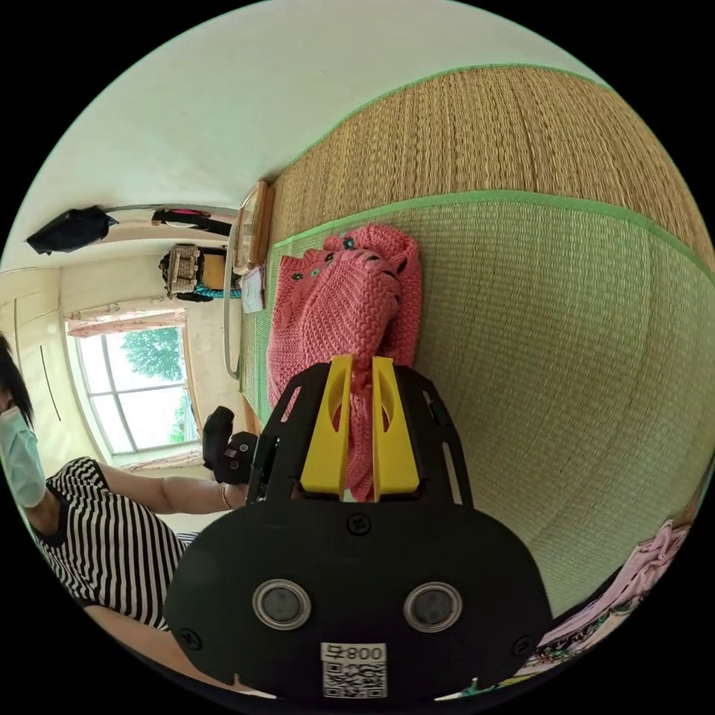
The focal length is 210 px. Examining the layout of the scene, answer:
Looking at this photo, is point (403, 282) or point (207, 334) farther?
point (207, 334)

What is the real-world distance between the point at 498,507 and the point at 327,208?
0.559 metres

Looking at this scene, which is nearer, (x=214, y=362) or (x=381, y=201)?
(x=381, y=201)

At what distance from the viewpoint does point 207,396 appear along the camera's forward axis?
2744mm

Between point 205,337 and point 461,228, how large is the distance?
3243mm

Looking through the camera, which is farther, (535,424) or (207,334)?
(207,334)

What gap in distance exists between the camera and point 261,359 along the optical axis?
0.747m

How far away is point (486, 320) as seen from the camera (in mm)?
186

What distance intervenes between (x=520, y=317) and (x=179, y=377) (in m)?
3.731

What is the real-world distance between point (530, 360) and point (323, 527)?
0.207 metres

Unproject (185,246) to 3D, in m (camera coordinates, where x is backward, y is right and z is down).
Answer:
(-1.438, -1.705, -1.136)

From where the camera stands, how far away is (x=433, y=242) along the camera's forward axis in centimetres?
21.3

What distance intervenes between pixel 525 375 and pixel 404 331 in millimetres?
137

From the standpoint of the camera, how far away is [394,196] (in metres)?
0.239

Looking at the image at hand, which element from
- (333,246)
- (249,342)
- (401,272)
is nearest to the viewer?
(401,272)

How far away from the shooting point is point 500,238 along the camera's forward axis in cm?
15.7

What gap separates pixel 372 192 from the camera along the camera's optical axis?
0.869 ft

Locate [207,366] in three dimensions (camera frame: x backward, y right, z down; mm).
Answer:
(-2626, -2255, 38)

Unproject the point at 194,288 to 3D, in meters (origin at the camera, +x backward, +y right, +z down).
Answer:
(-1.736, -1.764, -0.792)

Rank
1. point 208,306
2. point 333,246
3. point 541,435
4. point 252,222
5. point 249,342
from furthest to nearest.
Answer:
point 208,306 > point 249,342 > point 252,222 > point 333,246 > point 541,435

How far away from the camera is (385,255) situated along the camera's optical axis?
0.232m

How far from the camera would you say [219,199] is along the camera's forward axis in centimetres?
66.6

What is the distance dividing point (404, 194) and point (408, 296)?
0.153 metres
